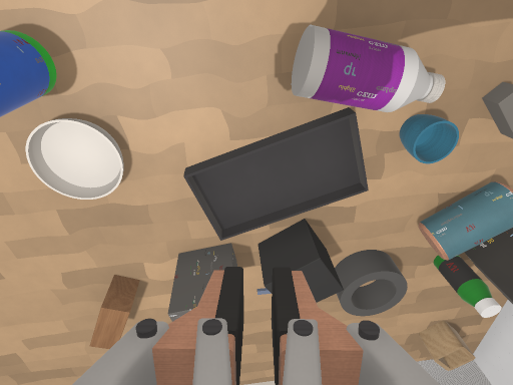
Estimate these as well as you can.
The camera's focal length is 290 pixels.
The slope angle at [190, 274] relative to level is 90 deg.
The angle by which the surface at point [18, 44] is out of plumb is 0 deg.
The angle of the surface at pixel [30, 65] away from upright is 0 deg.
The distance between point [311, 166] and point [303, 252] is 12 cm.
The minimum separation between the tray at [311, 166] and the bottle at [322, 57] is 1 cm.
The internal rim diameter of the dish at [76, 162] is 10 cm.
